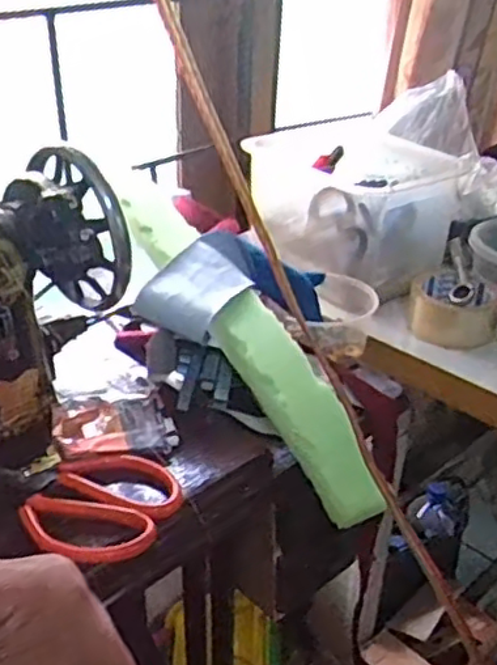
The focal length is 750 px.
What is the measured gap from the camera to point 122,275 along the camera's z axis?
1.973 feet

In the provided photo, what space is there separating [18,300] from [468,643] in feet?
3.042

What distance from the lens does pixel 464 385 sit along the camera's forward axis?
2.449 feet

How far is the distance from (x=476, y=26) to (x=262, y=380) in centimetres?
81.4

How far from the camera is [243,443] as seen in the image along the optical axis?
654 mm

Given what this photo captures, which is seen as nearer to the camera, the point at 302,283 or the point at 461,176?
the point at 302,283

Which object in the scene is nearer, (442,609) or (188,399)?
(188,399)

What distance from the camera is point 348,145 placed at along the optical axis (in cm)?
99.2

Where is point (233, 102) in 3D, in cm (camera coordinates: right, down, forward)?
(-2.0, -30.5, 104.1)

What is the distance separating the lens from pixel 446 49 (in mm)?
1170

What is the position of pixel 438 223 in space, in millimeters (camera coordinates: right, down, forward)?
(220, -125, 879)

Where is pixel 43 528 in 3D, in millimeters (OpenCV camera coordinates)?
(-143, 137, 522)

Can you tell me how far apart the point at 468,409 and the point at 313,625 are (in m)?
0.663

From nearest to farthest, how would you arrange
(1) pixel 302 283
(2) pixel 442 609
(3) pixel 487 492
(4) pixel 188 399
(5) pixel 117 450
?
1. (5) pixel 117 450
2. (4) pixel 188 399
3. (1) pixel 302 283
4. (2) pixel 442 609
5. (3) pixel 487 492

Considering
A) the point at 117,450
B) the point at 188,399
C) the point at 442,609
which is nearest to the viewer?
the point at 117,450

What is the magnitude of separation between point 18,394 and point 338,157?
1.821 feet

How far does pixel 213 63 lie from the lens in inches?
40.02

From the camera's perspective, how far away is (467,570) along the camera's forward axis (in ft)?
5.217

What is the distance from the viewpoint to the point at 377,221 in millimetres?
800

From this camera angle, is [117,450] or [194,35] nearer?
[117,450]

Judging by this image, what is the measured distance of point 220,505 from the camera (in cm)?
76.5

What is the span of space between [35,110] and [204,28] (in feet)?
0.812

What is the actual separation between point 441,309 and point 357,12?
1.913 ft
